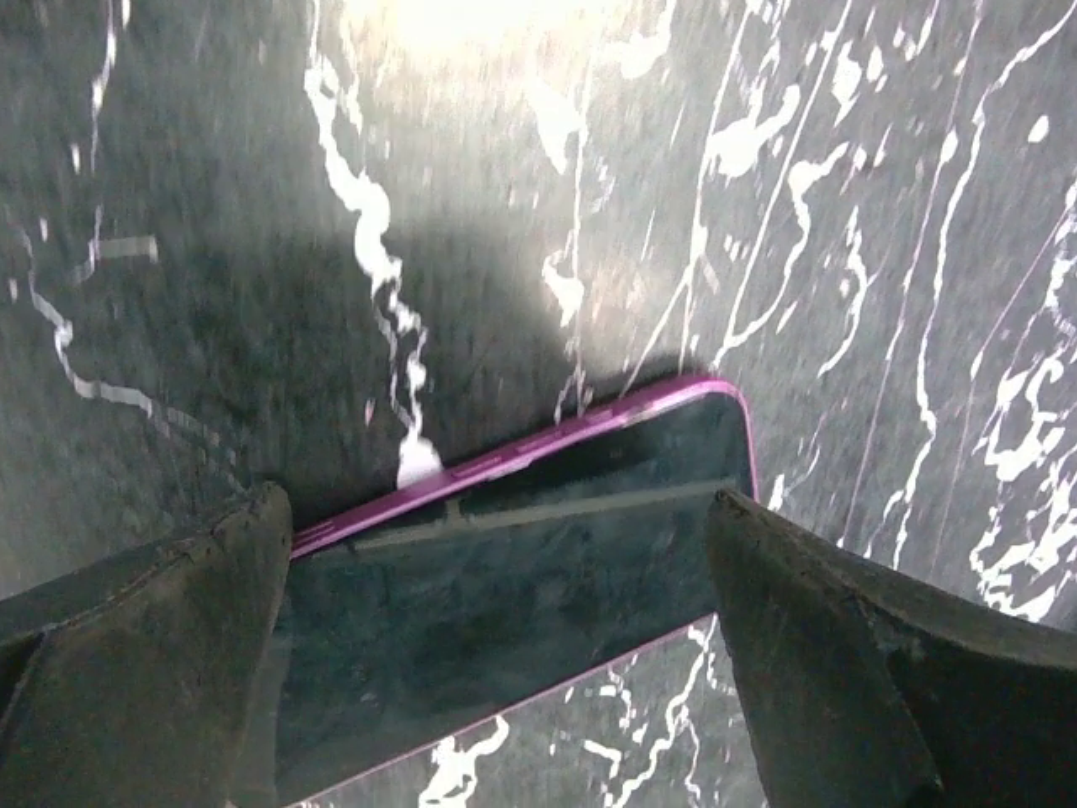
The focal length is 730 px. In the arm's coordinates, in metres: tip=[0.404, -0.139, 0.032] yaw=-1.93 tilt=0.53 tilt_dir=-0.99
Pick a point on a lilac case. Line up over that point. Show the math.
Lilac case: pixel (668, 394)
Where the gripper would land: (480, 476)
Error right in the image ≈ 0.046 m
Error up in the image ≈ 0.012 m
Image right, in the arm's axes = (cos(yaw), sin(yaw)) = (cos(-1.93), sin(-1.93)) = (-0.352, -0.936)
Image up, in the arm's axes = (-sin(yaw), cos(yaw)) = (0.936, -0.352)
Move = error right * image right + error up * image up = 0.046 * (-0.352, -0.936) + 0.012 * (0.936, -0.352) = (-0.005, -0.047) m
Goal = tip + move = (0.404, -0.139) + (-0.005, -0.047) = (0.399, -0.186) m
Length of the move = sqrt((-0.005)^2 + (-0.047)^2) = 0.047 m
Lined up before the move (within 0.02 m)? 0.047 >= 0.02, so no
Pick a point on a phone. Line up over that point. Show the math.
Phone: pixel (515, 571)
Where the gripper would land: (480, 476)
Error right in the image ≈ 0.008 m
Error up in the image ≈ -0.026 m
Image right, in the arm's axes = (cos(yaw), sin(yaw)) = (cos(-1.93), sin(-1.93)) = (-0.352, -0.936)
Image up, in the arm's axes = (-sin(yaw), cos(yaw)) = (0.936, -0.352)
Move = error right * image right + error up * image up = 0.008 * (-0.352, -0.936) + (-0.026) * (0.936, -0.352) = (-0.027, 0.002) m
Goal = tip + move = (0.404, -0.139) + (-0.027, 0.002) = (0.377, -0.137) m
Length of the move = sqrt((-0.027)^2 + 0.002^2) = 0.027 m
Lined up before the move (within 0.02 m)? 0.027 >= 0.02, so no
